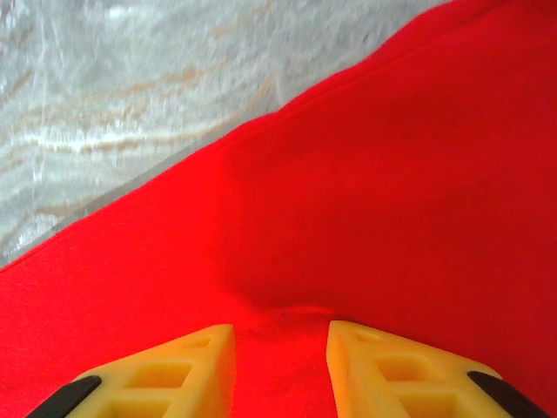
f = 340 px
Q1. Please report the distance between the lens and pixel (227, 394). Tell me briefly.
A1. Pixel (227, 394) sits about 0.081 m away.

Q2. Check whether the distance from the camera to pixel (393, 185) exceeds 0.2 m. Reply YES or NO.
A2. NO

Q3. Next: pixel (86, 127) or pixel (459, 142), which is closer to the camera? Tell me briefly.
A3. Going with pixel (459, 142).

Q4. Please report the distance between the lens and pixel (171, 198). Tell me briefly.
A4. About 0.113 m.

Q5. More than 0.1 m between the camera and pixel (533, 276)? Reply YES or NO.
A5. NO

Q6. How far into the scene is pixel (544, 23), counting from the camera? Tell me briefly.
A6. Estimated at 0.070 m.

Q7. Distance, pixel (533, 276) to pixel (86, 127)? Tell me briefly.
A7. Just about 0.147 m.

Q8. For the log: distance between pixel (227, 394) and pixel (544, 23)? Tell me briefly.
A8. My estimate is 0.108 m.

